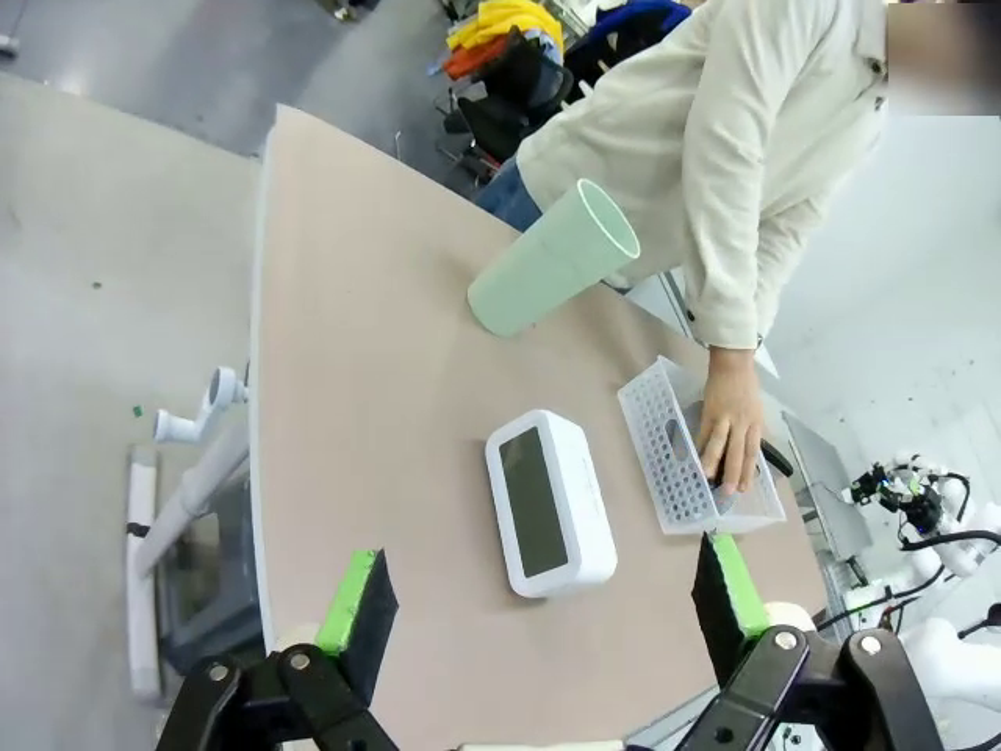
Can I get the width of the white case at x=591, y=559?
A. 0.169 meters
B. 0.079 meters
B
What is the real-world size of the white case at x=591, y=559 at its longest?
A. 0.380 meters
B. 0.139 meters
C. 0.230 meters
B
